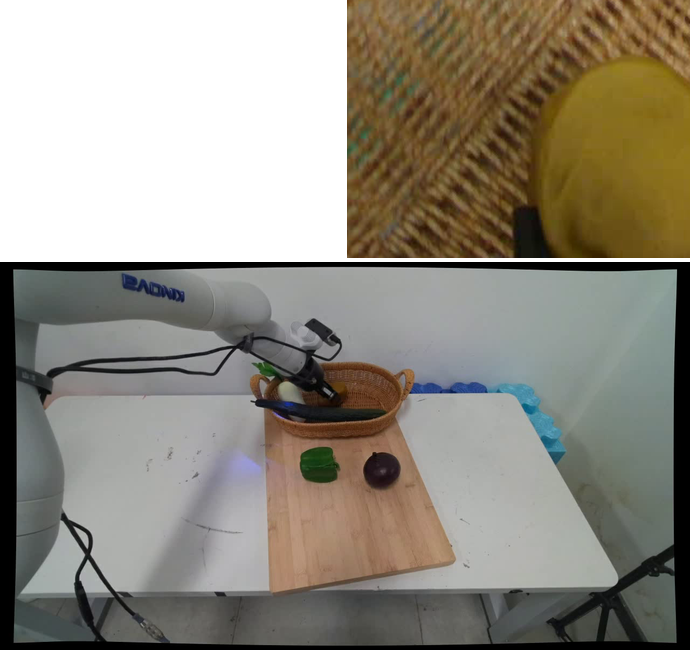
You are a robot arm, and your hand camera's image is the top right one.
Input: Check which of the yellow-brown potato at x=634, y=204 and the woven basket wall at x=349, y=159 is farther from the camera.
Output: The woven basket wall, it's more distant.
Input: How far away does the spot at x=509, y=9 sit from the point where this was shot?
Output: Looks like 0.239m.
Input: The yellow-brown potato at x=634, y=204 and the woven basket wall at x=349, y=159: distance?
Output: That's roughly 0.095m.
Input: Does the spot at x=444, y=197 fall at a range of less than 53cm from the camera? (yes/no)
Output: Yes.
